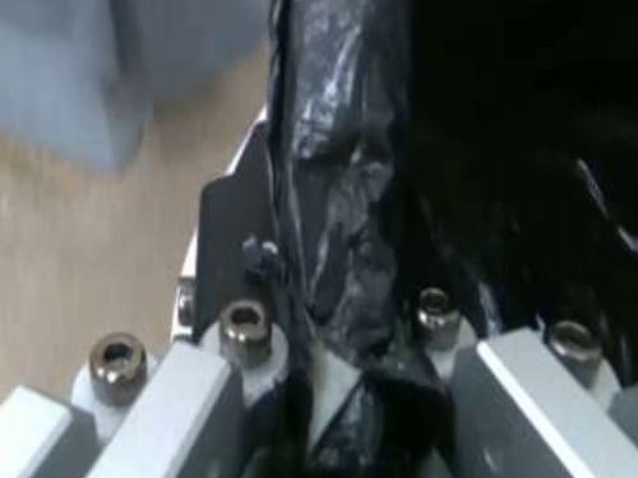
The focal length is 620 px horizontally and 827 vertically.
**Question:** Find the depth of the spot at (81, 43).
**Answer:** 40.9 cm

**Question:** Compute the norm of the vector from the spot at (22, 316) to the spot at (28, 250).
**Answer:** 5.1 cm

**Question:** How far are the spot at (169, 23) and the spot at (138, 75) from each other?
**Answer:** 4.6 cm

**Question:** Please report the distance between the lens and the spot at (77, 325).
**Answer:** 50.2 cm

